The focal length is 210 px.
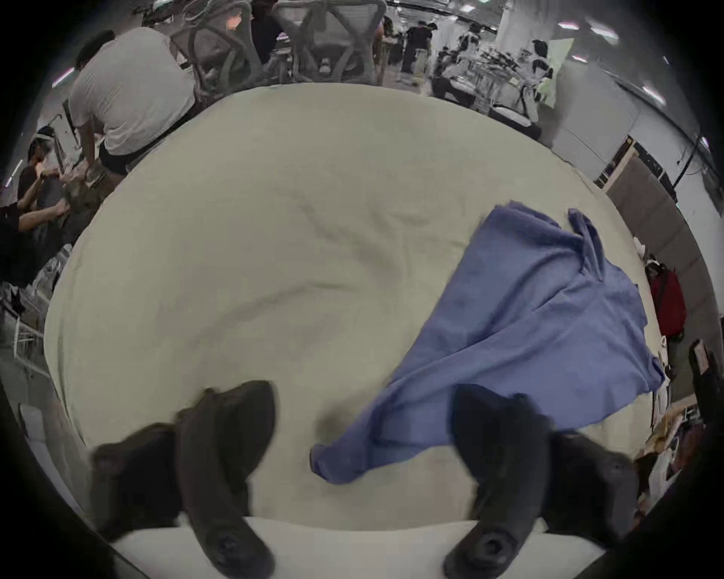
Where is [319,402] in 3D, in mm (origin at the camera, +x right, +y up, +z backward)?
(-32, -83, -143)

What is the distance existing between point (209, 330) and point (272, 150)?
305 mm

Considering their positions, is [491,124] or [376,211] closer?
[376,211]

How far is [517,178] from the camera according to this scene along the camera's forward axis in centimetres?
33.5

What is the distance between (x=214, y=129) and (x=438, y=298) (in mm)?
647

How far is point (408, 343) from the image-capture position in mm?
168

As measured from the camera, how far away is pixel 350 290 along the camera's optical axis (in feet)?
0.61

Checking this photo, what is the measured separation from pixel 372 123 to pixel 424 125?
126 millimetres

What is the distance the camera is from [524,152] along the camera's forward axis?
17.40 inches

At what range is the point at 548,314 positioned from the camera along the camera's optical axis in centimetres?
17.4

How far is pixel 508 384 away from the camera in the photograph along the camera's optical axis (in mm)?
146

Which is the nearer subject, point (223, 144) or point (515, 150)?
point (223, 144)

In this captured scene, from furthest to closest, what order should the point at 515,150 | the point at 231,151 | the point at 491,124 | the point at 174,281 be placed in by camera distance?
the point at 491,124, the point at 515,150, the point at 231,151, the point at 174,281

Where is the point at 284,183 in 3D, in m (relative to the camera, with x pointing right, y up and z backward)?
(-0.103, 0.141, -0.249)

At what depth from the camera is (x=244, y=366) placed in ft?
0.48

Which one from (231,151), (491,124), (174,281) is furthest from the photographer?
(491,124)

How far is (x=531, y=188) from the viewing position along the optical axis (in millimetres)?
328

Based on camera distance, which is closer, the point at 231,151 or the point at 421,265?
the point at 421,265

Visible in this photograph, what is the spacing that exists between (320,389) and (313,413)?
0.02 m

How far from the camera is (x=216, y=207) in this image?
225 millimetres

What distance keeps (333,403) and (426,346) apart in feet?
0.28

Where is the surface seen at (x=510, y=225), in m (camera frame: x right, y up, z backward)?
(0.189, 0.082, -0.225)

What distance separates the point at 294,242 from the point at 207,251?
103 millimetres
